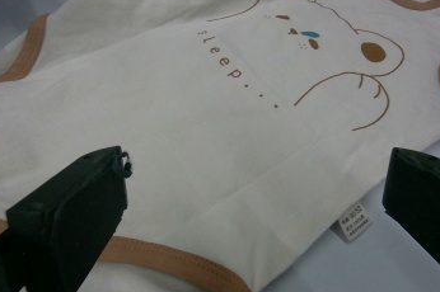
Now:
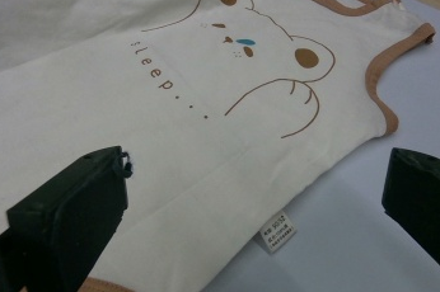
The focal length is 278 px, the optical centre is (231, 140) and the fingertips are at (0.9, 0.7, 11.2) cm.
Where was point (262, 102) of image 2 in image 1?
[331, 94]
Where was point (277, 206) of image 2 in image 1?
[353, 196]
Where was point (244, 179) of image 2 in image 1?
[318, 168]
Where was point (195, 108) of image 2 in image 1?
[265, 97]
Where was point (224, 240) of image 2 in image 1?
[302, 226]
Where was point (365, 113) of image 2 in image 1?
out of view
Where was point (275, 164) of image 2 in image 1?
[348, 155]
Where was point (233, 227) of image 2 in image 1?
[310, 214]
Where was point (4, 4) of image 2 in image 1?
out of view
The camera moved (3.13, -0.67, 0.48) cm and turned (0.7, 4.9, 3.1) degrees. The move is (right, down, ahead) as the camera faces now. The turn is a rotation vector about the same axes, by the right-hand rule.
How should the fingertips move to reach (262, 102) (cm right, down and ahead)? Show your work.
In image 1: (331, 94)
Lens distortion: small
With the camera's turn undone = (331, 94) rotated by (-0.7, -4.9, -3.1) degrees = (302, 94)
Parallax in x = 302 − 262 = 40 px
Pixels from centre = 302 − 231 = 71 px
Depth = (focal length × move right − pixels from centre × move ahead) / parallax = (278 × 3.13 − 71 × 0.48) / 40 = (870.14 − 34.08) / 40 = 836.06 / 40 = 20.9 cm
Right of the camera = (x − centre x) × depth / focal length = (262 − 231) × 20.9 / 278 = 2.3 cm
Down from the camera = (y − centre y) × depth / focal length = (102 − 140) × 20.9 / 278 = -2.9 cm
Offset = (right, down, depth) − fingertips = (2.3, -2.9, 20.9) − (0.9, 0.7, 11.2) = (1.4, -3.6, 9.7) cm
Between the fingers? no
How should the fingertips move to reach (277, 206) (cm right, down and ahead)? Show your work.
In image 1: (353, 196)
Lens distortion: small
With the camera's turn undone = (353, 196) rotated by (-0.7, -4.9, -3.1) degrees = (329, 192)
Parallax in x = 329 − 277 = 52 px
Pixels from centre = 329 − 231 = 98 px
Depth = (focal length × move right − pixels from centre × move ahead) / parallax = (278 × 3.13 − 98 × 0.48) / 52 = (870.14 − 47.04) / 52 = 823.1 / 52 = 15.8 cm
Right of the camera = (x − centre x) × depth / focal length = (277 − 231) × 15.8 / 278 = 2.6 cm
Down from the camera = (y − centre y) × depth / focal length = (206 − 140) × 15.8 / 278 = 3.8 cm
Offset = (right, down, depth) − fingertips = (2.6, 3.8, 15.8) − (0.9, 0.7, 11.2) = (1.7, 3.1, 4.6) cm
Between the fingers? no
